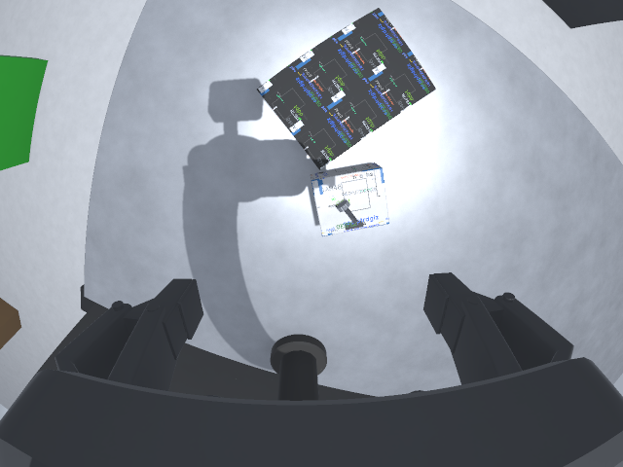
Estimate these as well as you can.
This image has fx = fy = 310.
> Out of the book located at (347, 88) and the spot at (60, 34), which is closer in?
The book located at (347, 88)
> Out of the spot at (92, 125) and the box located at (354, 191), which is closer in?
The box located at (354, 191)
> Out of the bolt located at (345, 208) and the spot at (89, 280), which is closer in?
The bolt located at (345, 208)
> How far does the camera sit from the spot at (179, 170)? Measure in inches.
About 14.0 inches
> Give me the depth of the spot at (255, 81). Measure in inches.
About 12.6 inches
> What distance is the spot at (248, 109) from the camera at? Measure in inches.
About 13.1 inches
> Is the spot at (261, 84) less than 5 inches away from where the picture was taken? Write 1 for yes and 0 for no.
0
